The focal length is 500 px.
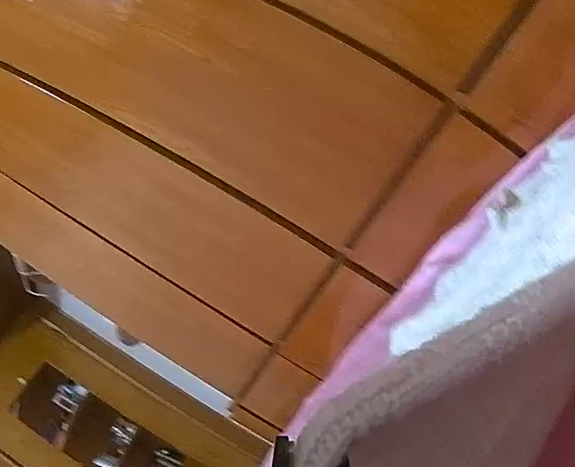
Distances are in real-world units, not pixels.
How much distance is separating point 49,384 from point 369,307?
93.67 inches

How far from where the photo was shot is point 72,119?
2.998 ft

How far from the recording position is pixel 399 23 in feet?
1.936

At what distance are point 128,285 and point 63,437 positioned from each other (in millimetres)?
1870

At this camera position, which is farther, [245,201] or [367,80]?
[245,201]

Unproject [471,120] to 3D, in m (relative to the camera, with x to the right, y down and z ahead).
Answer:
(0.240, -0.158, 0.627)

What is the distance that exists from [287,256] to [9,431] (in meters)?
2.395

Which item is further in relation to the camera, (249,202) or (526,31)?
(249,202)

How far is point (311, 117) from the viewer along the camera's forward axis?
72.6 cm

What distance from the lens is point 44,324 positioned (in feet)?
8.954

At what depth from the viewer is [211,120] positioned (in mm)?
797

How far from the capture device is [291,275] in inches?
36.31

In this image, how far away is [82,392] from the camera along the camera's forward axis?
2.618 m

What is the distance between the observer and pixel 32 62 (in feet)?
2.847

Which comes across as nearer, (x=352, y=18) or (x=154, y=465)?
(x=352, y=18)

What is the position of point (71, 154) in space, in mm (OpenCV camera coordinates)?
(-445, -179, 972)

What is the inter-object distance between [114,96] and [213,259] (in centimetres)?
37.0

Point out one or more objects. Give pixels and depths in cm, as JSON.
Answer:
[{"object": "wooden wardrobe", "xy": [173, 55], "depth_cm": 75.1}]
